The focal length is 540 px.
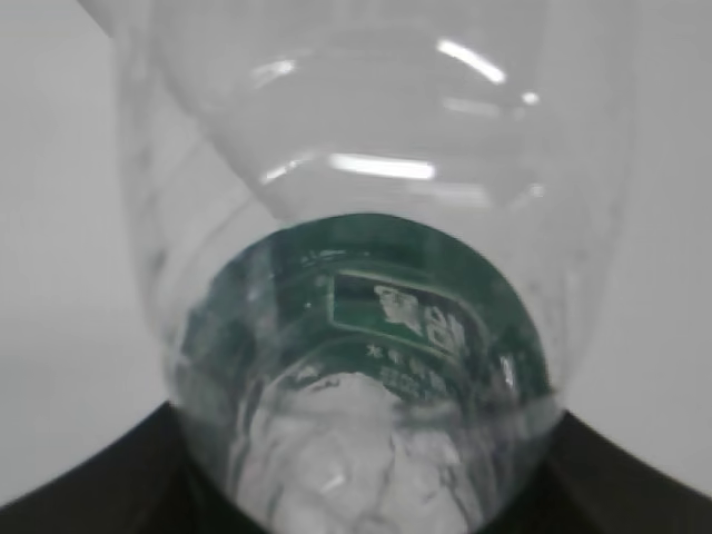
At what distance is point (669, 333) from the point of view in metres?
0.364

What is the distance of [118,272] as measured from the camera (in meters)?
0.378

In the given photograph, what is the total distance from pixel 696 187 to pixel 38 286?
1.370 ft

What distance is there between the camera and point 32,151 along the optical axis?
0.432 meters

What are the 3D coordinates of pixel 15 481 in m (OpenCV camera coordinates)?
(-0.146, 0.100, 0.234)

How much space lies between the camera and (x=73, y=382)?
0.950ft

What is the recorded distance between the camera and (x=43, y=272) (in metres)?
0.340

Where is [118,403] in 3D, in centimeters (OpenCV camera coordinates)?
(-12.8, 8.4, 29.4)

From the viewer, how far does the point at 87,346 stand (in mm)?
313

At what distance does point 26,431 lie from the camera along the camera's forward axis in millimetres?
254

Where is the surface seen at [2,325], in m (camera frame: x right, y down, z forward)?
(-0.189, 0.042, 0.293)

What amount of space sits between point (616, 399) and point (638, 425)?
0.067ft

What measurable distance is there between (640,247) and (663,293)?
0.033 m

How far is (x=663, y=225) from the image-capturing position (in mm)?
365

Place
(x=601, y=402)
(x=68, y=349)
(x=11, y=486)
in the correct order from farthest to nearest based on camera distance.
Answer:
(x=601, y=402), (x=68, y=349), (x=11, y=486)

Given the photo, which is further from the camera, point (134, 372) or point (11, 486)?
point (134, 372)

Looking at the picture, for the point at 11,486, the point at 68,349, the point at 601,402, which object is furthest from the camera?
the point at 601,402

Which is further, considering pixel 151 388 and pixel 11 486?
pixel 151 388

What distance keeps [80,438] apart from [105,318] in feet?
0.291

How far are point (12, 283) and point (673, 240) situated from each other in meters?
0.411

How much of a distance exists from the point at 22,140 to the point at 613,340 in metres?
0.467

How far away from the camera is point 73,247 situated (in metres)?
0.373
